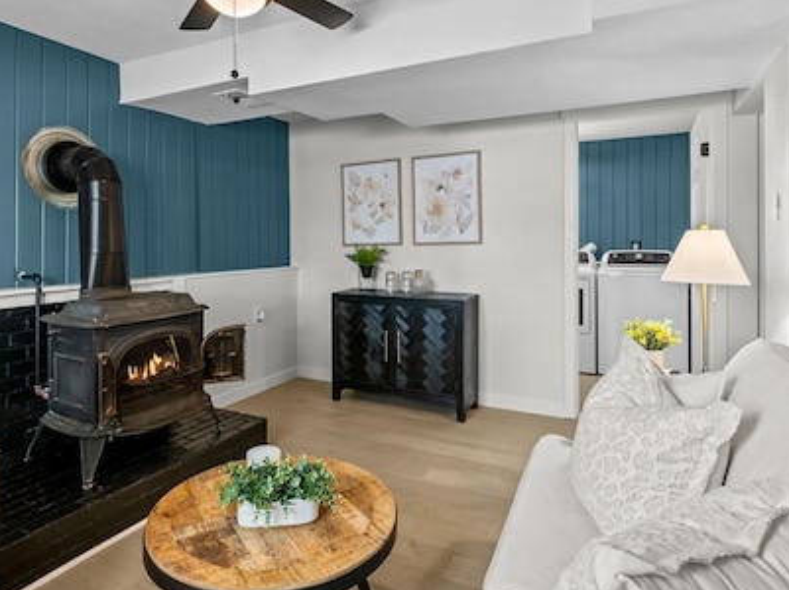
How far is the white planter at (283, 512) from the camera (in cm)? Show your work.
Opposite edges: (235, 516), (320, 511)
Physical size ≈ 23.8 cm
Size in pixels = √((320 - 235)² + (516 - 511)²) = 85 px
Focal length ≈ 540 px
Distance = focal length × physical size / size in pixels = 540 × 23.8 / 85 = 151.2 cm
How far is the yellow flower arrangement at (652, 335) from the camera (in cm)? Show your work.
Opposite edges: (623, 334), (680, 334)
Physical size ≈ 29.3 cm
Size in pixels = 680 - 623 = 57 px
Distance = focal length × physical size / size in pixels = 540 × 29.3 / 57 = 277.6 cm
